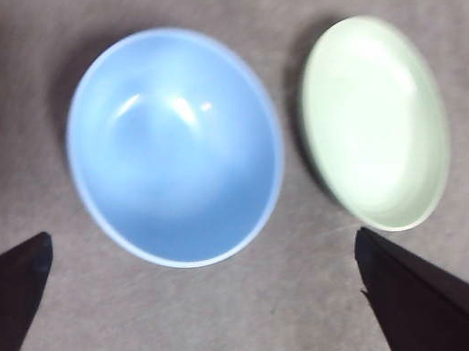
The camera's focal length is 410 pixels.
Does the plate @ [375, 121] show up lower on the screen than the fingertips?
No

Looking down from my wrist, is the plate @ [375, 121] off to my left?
No

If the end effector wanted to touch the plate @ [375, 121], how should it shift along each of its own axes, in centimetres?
Right 16.7 centimetres, then down 5.1 centimetres, then forward 28.4 centimetres

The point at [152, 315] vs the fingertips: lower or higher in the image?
Lower

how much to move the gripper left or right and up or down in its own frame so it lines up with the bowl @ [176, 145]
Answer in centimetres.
Left 2.1 centimetres, then down 3.1 centimetres

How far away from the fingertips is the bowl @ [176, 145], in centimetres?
16.6 centimetres

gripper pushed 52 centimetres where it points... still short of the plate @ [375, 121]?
No

